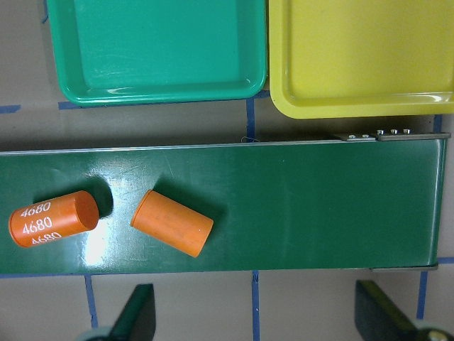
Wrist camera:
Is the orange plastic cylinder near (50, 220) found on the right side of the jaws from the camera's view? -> no
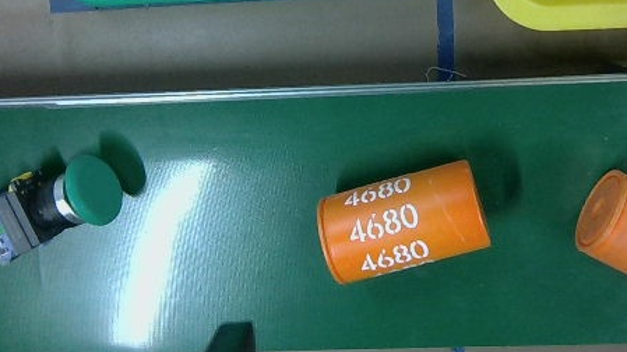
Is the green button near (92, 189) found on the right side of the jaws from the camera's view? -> no
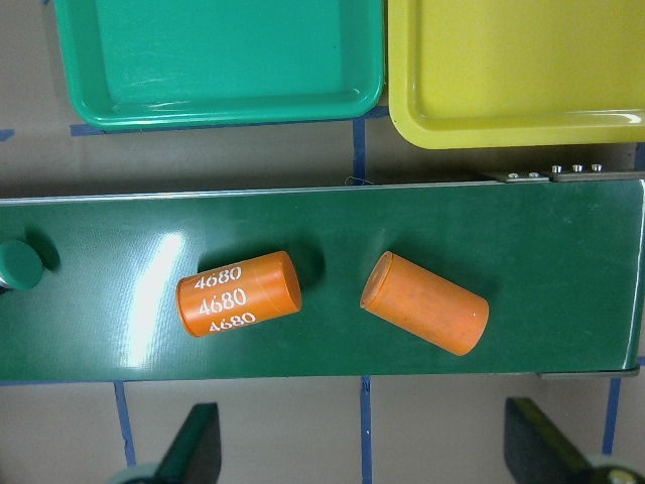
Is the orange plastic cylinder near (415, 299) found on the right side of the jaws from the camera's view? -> yes
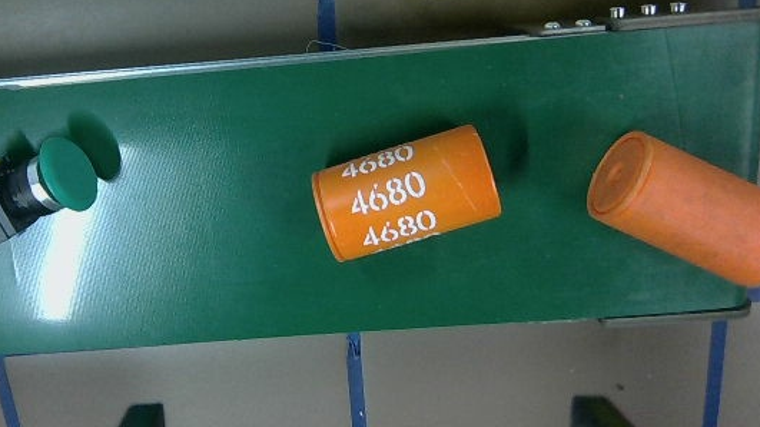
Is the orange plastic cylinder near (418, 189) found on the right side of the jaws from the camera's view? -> yes
